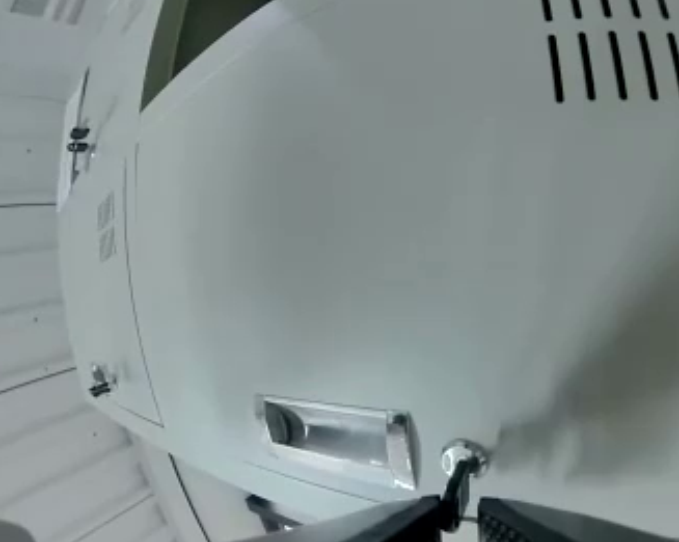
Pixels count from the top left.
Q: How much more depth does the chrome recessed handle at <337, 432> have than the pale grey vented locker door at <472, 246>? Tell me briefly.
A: Around 4.3 centimetres, I think.
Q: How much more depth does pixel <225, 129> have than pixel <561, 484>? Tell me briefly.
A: Around 11.8 centimetres, I think.
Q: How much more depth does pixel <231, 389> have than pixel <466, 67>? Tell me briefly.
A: Around 9.6 centimetres, I think.
